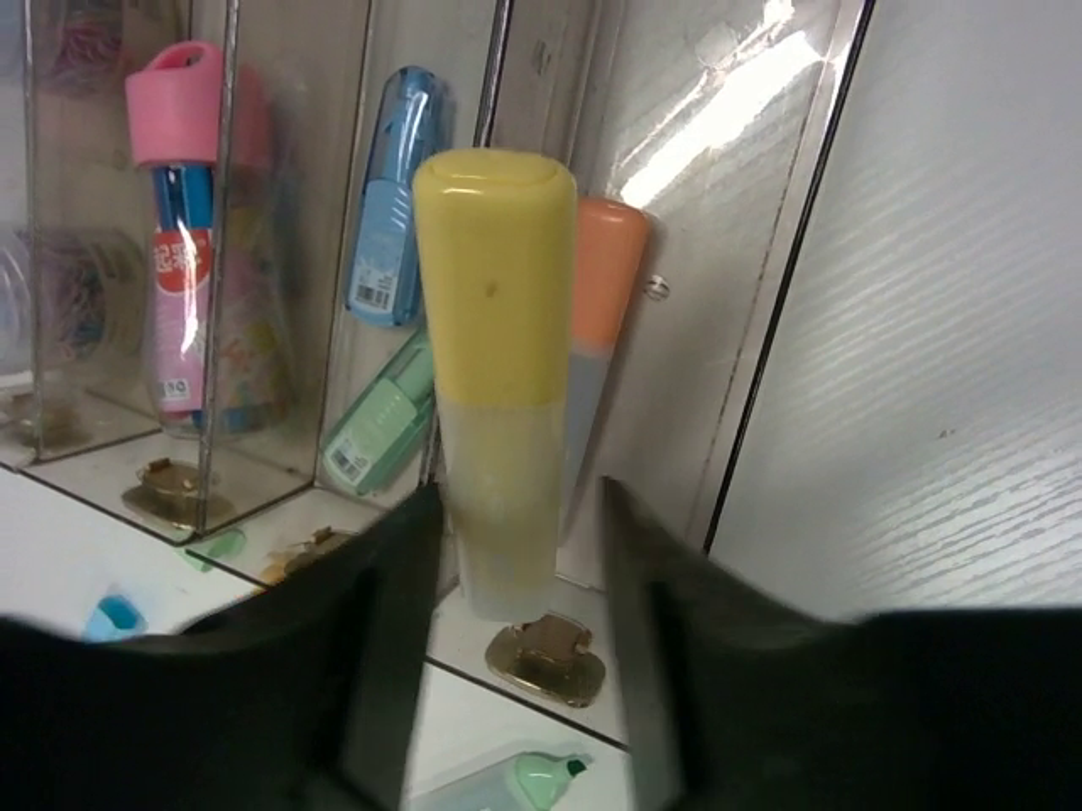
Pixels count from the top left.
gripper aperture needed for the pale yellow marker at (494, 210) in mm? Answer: My estimate is 23 mm.
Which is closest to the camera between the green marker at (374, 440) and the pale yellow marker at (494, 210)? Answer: The pale yellow marker sits closer.
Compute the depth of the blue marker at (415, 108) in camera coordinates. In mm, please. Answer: Somewhere near 213 mm.
